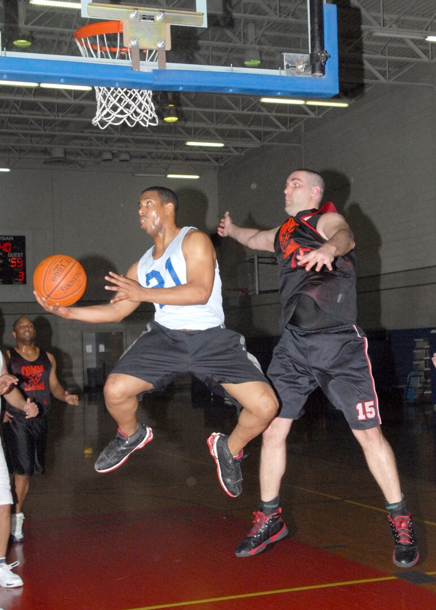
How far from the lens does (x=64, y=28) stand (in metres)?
6.04

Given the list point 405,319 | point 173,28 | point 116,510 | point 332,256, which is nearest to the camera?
point 332,256

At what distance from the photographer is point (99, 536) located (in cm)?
520

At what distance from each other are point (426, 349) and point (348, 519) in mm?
10836

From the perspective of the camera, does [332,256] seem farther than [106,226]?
No

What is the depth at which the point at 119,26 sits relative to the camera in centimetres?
471

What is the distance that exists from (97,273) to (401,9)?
1310 centimetres

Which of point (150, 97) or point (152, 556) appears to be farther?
point (150, 97)

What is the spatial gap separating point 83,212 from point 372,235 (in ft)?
34.0

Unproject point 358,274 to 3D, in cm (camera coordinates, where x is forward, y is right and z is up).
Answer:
(1800, 370, 80)

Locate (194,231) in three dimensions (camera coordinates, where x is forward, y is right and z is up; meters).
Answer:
(4.62, -0.16, 0.50)

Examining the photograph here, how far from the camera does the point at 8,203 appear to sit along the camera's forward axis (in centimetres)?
2234

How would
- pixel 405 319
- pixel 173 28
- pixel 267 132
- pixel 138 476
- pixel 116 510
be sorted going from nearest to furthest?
pixel 173 28, pixel 116 510, pixel 138 476, pixel 405 319, pixel 267 132

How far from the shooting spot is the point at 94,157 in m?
23.3

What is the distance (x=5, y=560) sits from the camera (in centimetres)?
437

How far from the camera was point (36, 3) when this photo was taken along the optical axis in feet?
32.6

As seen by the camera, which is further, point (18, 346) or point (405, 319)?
point (405, 319)

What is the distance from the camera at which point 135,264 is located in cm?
491

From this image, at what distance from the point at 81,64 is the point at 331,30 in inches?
73.5

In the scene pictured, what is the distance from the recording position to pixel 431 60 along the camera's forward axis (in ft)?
50.3

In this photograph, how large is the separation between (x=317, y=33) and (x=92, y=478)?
5.26 metres

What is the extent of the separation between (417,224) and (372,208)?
168 cm

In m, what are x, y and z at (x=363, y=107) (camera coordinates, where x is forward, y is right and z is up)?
(18.03, 3.85, 5.22)
